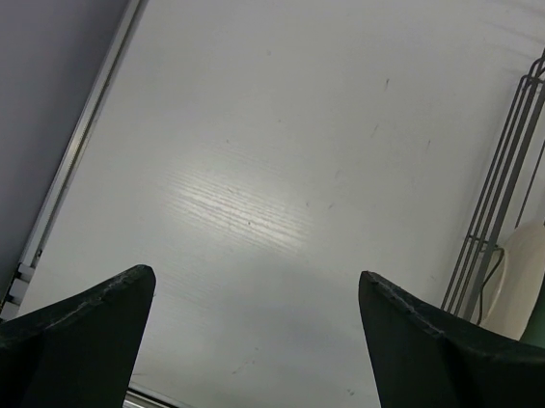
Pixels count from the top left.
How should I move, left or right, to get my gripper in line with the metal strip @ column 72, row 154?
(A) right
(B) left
(B)
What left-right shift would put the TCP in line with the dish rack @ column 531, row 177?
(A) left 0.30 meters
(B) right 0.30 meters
(B)
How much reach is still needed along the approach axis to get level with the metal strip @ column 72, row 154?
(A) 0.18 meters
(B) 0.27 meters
(B)
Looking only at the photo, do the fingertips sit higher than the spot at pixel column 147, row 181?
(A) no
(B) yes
(A)
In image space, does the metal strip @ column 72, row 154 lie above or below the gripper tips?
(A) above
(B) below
(A)
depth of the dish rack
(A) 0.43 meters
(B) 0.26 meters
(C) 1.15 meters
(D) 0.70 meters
(A)
